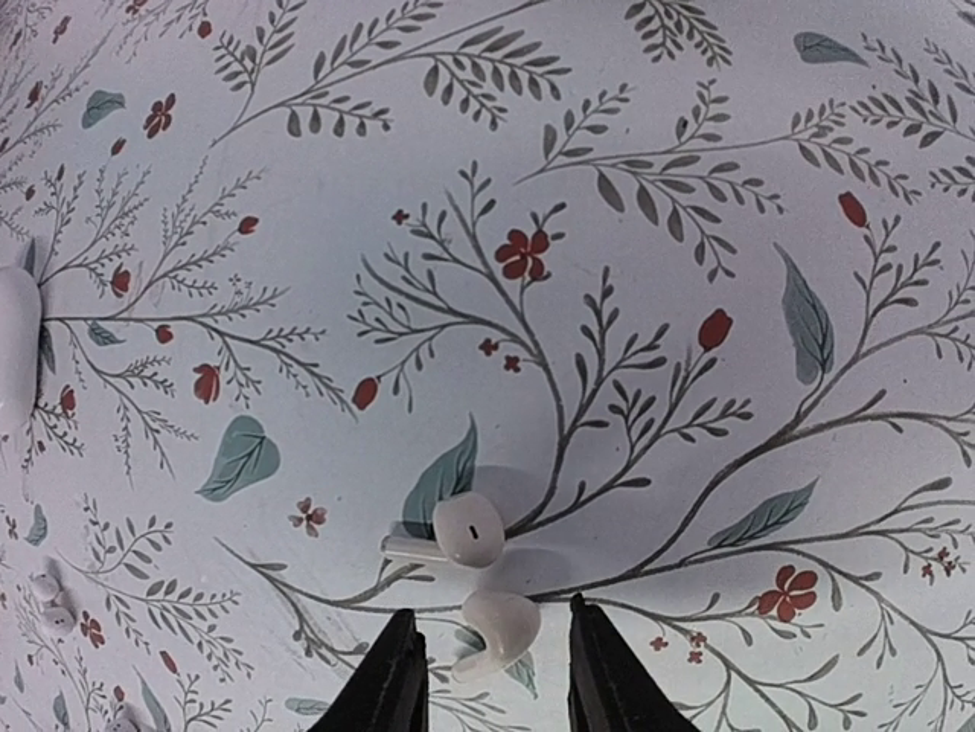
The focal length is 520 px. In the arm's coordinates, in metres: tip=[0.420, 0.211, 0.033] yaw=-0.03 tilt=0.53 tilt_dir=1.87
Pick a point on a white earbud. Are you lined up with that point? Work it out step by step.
White earbud: pixel (506, 618)
Where the gripper would land: (513, 587)
Offset right in the picture ≈ -0.002 m
Offset up in the picture ≈ -0.006 m
Picture right, in the arm's axes = (cos(yaw), sin(yaw)) = (cos(-0.03), sin(-0.03)) = (1.000, -0.030)
Picture up, in the arm's axes = (-sin(yaw), cos(yaw)) = (0.030, 1.000)
Move = offset right * picture right + offset up * picture up = -0.002 * (1.000, -0.030) + (-0.006) * (0.030, 1.000) = (-0.002, -0.006) m
Goal = tip + move = (0.420, 0.211) + (-0.002, -0.006) = (0.418, 0.205) m
Length of the move = sqrt((-0.002)^2 + (-0.006)^2) = 0.006 m
Lined up (within 0.02 m)? 0.006 < 0.02, so yes
